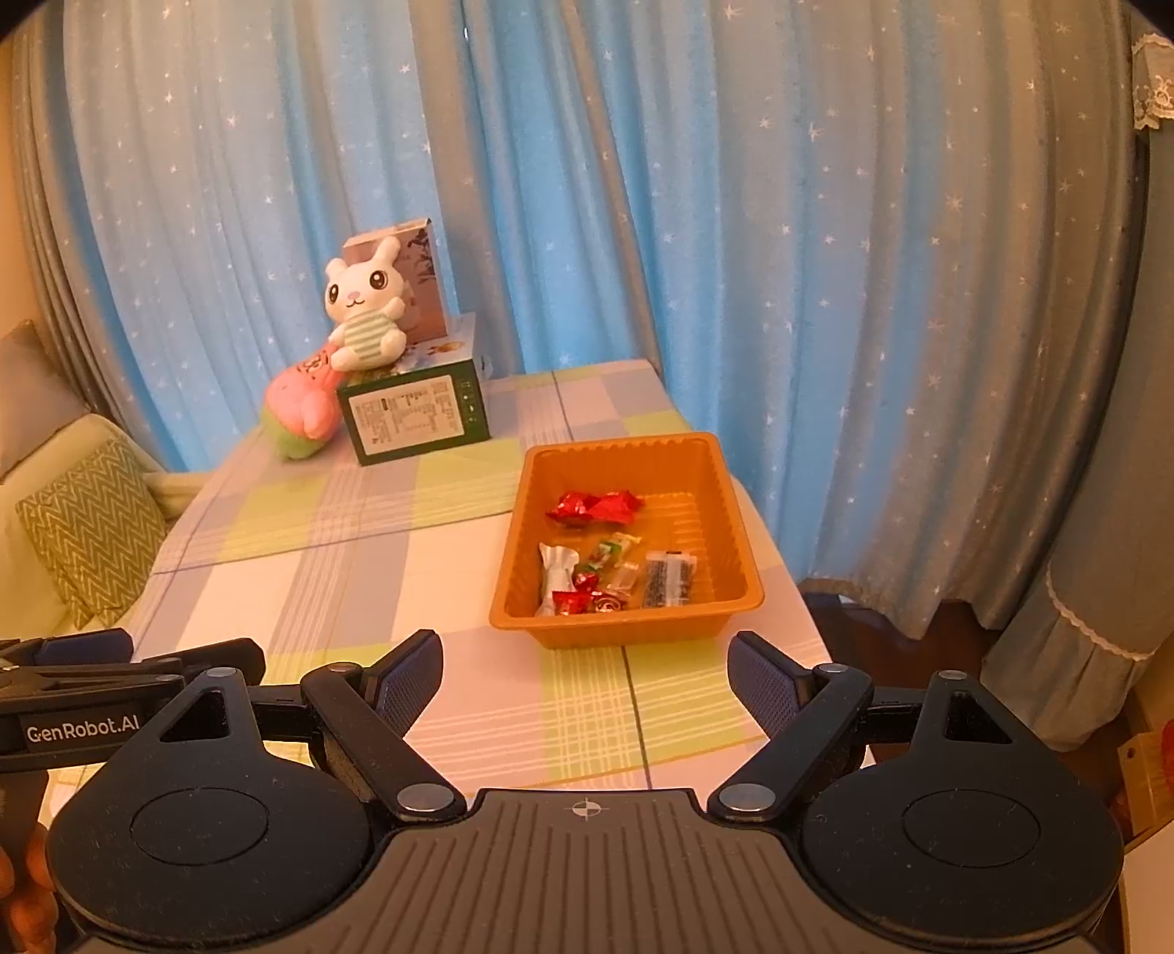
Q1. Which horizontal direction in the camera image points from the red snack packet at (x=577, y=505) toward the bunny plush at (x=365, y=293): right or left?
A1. left

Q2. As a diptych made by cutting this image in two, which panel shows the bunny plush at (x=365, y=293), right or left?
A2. left

